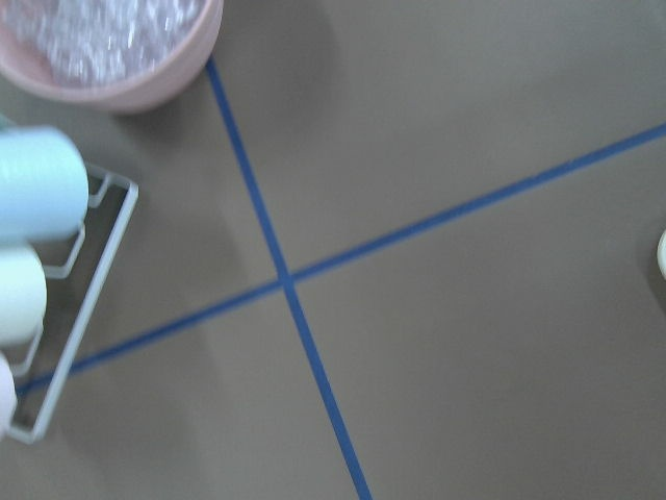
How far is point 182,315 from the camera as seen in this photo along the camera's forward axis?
1.380ft

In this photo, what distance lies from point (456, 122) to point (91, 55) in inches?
12.55

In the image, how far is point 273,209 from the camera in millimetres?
425

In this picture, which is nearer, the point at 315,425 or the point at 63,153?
the point at 63,153

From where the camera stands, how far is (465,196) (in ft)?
1.367

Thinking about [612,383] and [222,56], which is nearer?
[612,383]

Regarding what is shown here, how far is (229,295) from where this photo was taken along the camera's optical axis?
42.0cm

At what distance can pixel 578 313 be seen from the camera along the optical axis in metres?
0.402

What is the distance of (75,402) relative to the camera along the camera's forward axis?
418 millimetres

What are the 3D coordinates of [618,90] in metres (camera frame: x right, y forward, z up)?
(0.248, 0.418, 0.141)

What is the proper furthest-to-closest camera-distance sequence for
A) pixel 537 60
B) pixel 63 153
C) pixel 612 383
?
1. pixel 537 60
2. pixel 612 383
3. pixel 63 153

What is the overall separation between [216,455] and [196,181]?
9.32 inches

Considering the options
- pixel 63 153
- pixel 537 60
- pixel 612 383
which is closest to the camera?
pixel 63 153

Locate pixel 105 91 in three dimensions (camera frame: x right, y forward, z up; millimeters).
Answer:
(-169, 358, 119)

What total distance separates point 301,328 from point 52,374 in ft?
0.727

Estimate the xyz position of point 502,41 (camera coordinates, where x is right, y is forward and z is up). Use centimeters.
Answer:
(15.0, 42.7, 18.7)

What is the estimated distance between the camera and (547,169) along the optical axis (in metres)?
0.415

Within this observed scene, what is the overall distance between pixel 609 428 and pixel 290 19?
445mm

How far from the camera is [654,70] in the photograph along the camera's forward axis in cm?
41.8

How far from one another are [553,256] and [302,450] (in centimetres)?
26.6

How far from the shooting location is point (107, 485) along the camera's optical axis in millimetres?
410

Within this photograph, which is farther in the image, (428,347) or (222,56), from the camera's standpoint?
(222,56)

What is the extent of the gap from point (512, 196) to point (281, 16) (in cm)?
26.2
